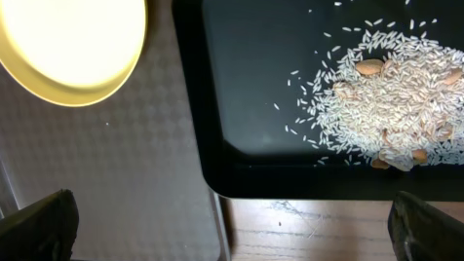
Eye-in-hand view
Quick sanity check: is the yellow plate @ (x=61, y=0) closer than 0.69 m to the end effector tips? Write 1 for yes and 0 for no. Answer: 1
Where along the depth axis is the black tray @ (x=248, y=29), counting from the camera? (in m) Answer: 0.268
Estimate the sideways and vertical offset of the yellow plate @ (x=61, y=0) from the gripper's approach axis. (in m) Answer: 0.163 left, then 0.035 up
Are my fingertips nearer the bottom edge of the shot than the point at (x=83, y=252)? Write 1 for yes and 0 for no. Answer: 0
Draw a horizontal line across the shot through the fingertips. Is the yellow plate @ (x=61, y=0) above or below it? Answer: above
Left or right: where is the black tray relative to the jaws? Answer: right
